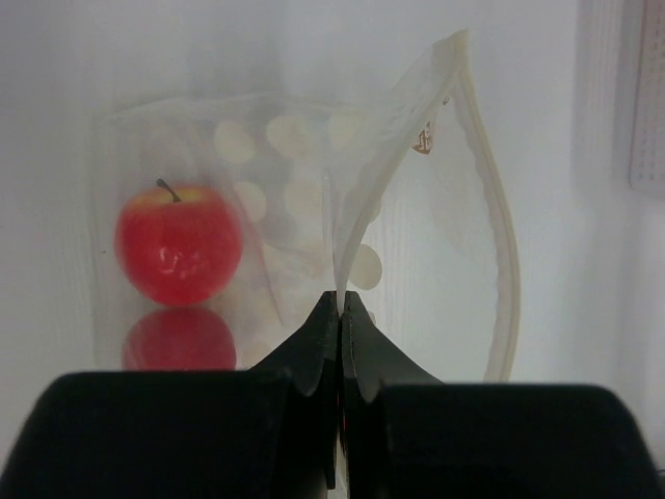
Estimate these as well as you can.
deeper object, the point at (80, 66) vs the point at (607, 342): the point at (607, 342)
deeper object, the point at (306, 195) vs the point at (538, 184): the point at (538, 184)
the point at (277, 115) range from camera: 315 millimeters
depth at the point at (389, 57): 328 millimeters
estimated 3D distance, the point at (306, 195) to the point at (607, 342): 368 millimeters
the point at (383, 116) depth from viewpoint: 336 millimeters
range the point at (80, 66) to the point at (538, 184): 389 millimeters
